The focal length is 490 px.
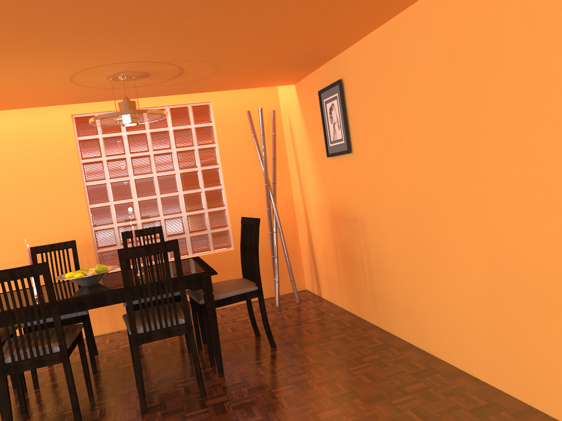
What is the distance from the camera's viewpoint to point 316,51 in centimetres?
282

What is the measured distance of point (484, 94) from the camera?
1.88 metres

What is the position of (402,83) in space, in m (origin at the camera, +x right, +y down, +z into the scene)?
(0.60, -0.63, 2.39)

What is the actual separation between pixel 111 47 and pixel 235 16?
0.61 metres

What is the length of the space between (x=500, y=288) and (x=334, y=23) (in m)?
1.41

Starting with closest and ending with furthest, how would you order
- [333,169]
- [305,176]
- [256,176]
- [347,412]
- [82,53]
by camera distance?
[347,412]
[82,53]
[333,169]
[305,176]
[256,176]

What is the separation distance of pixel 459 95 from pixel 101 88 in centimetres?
209

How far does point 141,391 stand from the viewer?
7.64 feet

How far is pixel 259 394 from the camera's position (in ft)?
7.70

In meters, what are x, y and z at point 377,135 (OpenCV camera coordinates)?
(0.54, -0.42, 2.70)

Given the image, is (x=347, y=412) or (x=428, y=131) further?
(x=428, y=131)

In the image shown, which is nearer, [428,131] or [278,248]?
[428,131]

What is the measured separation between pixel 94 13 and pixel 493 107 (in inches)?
60.0

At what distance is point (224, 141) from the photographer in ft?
13.3

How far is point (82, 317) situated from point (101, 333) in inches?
38.0

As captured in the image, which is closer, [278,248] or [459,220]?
[459,220]

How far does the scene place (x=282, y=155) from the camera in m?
4.21

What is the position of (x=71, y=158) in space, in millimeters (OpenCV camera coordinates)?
(-1596, -395, 3711)

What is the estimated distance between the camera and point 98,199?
12.4 ft

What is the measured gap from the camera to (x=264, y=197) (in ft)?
13.7

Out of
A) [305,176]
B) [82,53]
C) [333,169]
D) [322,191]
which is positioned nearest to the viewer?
[82,53]

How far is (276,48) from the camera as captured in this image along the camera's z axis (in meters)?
2.63

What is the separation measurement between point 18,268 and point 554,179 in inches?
84.7
